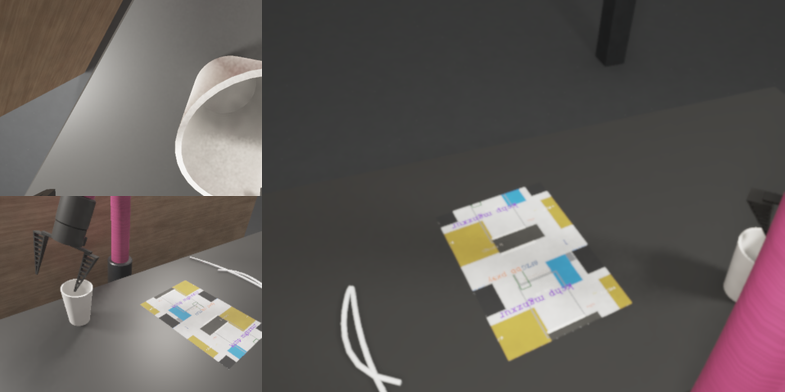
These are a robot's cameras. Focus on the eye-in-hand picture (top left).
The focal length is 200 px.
(1) Which way and how far, on each of its three axes, should the hand travel to reach the cup, in cm? Round it. Digits only. Use signs: + is right and up and forward.
Solution: (7, 2, 6)
